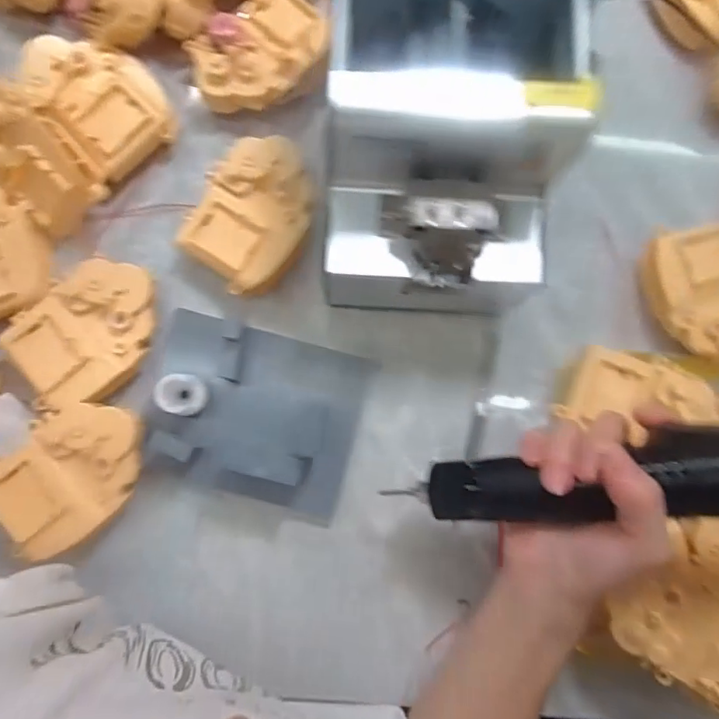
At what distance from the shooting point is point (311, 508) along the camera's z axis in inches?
14.76

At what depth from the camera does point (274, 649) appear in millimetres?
360

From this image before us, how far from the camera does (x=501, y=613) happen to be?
0.307 m

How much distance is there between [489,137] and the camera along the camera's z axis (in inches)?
10.70

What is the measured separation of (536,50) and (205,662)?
1.284 feet

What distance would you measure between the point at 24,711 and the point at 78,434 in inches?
6.28

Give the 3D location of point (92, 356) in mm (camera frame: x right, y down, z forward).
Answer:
(-167, -2, 350)

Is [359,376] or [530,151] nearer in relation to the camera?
[530,151]

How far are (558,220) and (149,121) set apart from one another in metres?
0.292

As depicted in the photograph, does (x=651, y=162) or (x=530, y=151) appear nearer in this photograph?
(x=530, y=151)

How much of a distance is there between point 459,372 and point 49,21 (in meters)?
0.397

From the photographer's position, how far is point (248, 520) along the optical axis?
1.214 ft

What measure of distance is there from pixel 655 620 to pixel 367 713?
182 millimetres

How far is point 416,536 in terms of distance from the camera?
0.378 metres

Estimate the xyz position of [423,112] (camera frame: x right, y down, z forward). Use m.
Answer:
(0.030, -0.116, 0.262)

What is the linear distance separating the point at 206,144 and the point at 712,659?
45.0cm

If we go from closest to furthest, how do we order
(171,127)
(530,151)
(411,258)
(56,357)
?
(530,151), (411,258), (56,357), (171,127)

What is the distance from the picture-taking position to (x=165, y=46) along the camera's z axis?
40.4 cm

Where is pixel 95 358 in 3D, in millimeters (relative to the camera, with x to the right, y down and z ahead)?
(-165, -1, 351)

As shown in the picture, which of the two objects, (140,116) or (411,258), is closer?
(411,258)

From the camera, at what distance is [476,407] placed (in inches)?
15.19

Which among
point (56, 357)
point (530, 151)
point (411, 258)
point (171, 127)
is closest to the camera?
point (530, 151)

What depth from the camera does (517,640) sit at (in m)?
0.300
